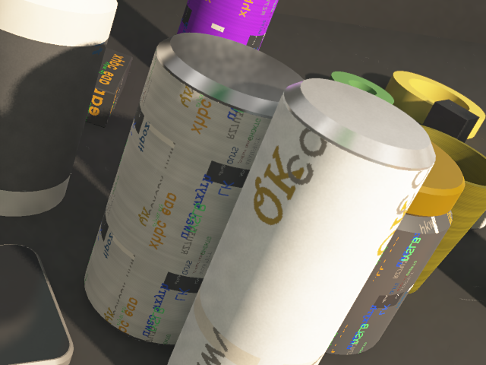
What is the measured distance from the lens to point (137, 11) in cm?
67.8

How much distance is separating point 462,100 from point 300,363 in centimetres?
60.6

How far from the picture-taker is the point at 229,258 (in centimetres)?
22.0

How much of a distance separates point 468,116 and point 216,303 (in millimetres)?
499

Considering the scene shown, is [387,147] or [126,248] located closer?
[387,147]

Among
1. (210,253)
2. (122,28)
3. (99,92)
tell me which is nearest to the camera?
(210,253)

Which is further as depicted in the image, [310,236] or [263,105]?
[263,105]

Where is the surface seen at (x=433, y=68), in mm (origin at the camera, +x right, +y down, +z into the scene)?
(286, -172, 973)

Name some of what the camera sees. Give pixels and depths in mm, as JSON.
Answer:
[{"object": "can", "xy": [180, 180], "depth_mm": 239}]

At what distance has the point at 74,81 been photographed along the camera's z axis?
0.972 feet

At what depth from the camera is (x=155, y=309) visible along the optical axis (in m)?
0.266

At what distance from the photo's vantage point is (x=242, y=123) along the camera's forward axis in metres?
0.226

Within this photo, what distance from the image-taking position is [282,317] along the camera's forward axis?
8.41 inches

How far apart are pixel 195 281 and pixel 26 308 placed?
0.069 m

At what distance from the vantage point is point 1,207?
31.5cm

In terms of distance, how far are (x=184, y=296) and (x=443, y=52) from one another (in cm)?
96.3

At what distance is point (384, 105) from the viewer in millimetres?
221

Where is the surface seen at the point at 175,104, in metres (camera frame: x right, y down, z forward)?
(-0.024, -0.028, 0.230)
